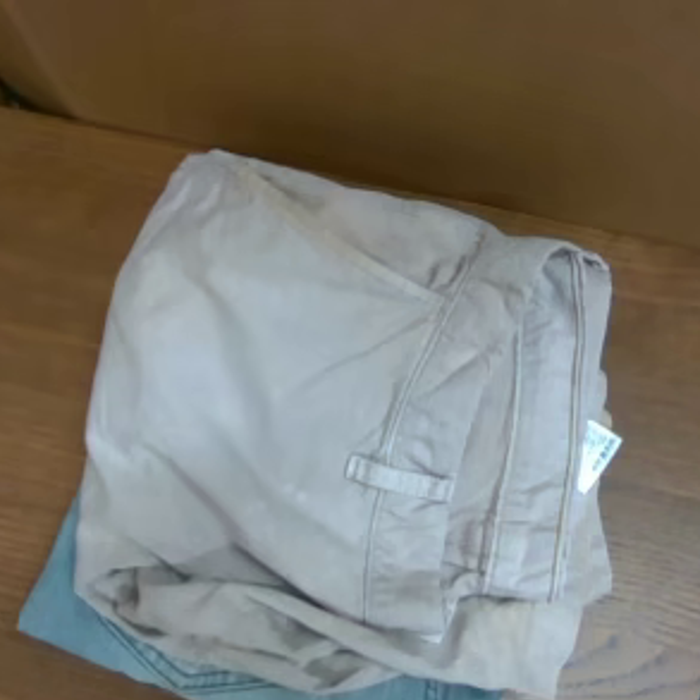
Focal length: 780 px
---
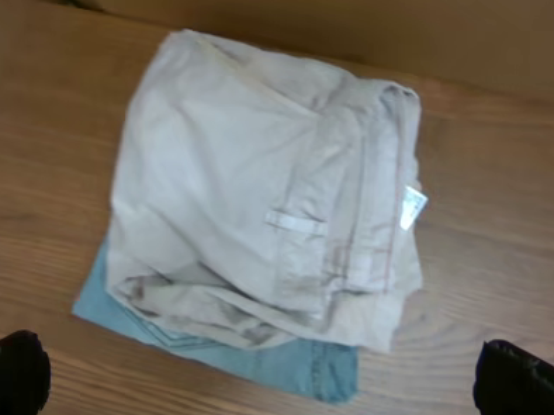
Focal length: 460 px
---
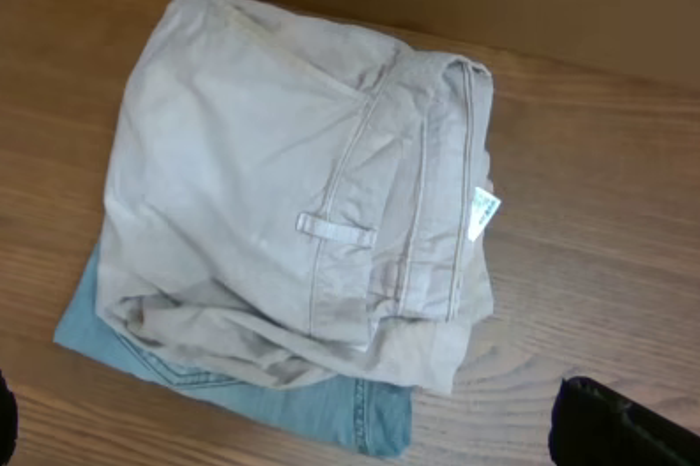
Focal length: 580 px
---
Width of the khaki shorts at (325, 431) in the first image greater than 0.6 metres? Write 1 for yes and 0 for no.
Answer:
0
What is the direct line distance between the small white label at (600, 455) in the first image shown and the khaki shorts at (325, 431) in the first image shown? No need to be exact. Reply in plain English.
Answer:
Straight-line distance, the small white label at (600, 455) in the first image shown to the khaki shorts at (325, 431) in the first image shown: 0.15 metres.
